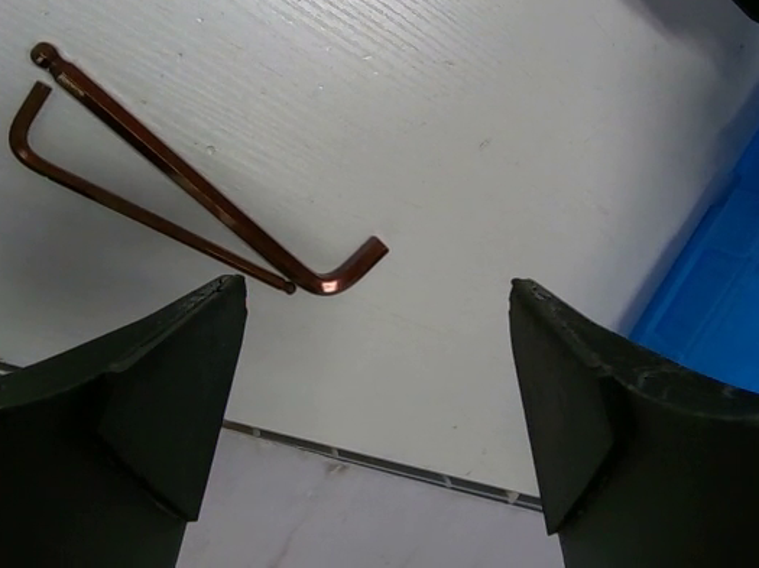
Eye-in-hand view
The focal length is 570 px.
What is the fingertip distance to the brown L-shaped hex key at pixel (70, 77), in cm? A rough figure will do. I'd put it at 17 cm.
